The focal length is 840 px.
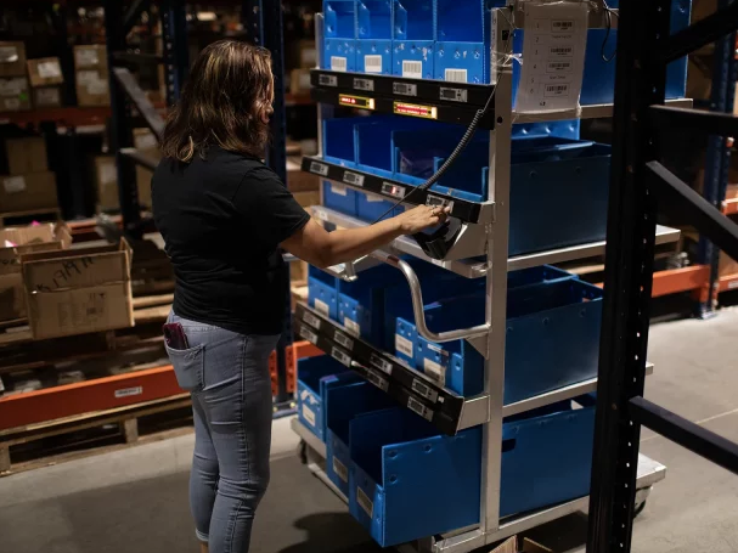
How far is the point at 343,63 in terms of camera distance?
3.24m

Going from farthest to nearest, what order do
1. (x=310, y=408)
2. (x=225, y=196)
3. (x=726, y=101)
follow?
(x=726, y=101) → (x=310, y=408) → (x=225, y=196)

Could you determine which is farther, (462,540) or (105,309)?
(105,309)

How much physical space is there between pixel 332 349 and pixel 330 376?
6.5 inches

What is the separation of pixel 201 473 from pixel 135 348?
1.84 meters

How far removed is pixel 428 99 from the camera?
2.71 meters

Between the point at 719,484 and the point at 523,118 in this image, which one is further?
the point at 719,484

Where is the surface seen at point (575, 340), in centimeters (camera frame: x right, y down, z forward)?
(74, 23, 299)

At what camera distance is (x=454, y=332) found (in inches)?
104

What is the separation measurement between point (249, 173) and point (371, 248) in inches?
17.1

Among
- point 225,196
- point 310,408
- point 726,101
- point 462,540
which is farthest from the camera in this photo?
point 726,101

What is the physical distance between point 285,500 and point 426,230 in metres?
1.43

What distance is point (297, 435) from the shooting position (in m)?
4.11

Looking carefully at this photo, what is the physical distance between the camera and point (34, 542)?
10.8ft

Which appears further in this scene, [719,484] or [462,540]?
[719,484]

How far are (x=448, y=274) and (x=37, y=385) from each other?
2094 millimetres

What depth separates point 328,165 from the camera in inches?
131

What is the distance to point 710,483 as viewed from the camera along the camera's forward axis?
3.61 m

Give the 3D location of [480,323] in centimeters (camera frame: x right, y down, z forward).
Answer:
(43, 18, 322)

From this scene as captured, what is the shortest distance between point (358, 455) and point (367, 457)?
0.05 meters

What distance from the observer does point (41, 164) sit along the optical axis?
7119 millimetres

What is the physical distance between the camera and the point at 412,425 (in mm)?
3288

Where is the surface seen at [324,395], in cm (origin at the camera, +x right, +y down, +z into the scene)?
(-18, 47, 333)
